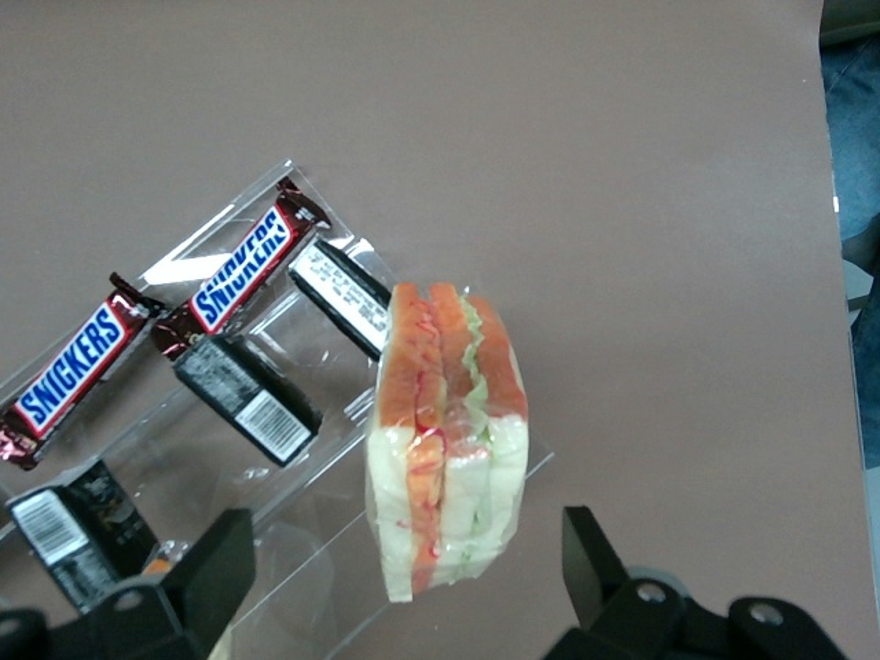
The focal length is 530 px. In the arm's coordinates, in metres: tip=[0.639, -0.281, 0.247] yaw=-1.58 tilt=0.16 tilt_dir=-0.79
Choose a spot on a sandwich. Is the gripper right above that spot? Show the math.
Sandwich: pixel (447, 440)
Spot straight below the gripper: (410, 493)
Offset right in the image ≈ 0.012 m
Offset up in the image ≈ 0.019 m
Image right, in the arm's axes = (cos(yaw), sin(yaw)) = (cos(-1.58), sin(-1.58)) = (-0.009, -1.000)
Image up, in the arm's axes = (-sin(yaw), cos(yaw)) = (1.000, -0.009)
Move = offset right × image right + offset up × image up = 0.012 × (-0.009, -1.000) + 0.019 × (1.000, -0.009) = (0.019, -0.012) m
New position = tip + move = (0.639, -0.281) + (0.019, -0.012) = (0.658, -0.293) m
Distance to move = √(0.019² + (-0.012)²) = 0.022 m
Lined up (within 0.02 m)? 0.022 ≥ 0.02, so no
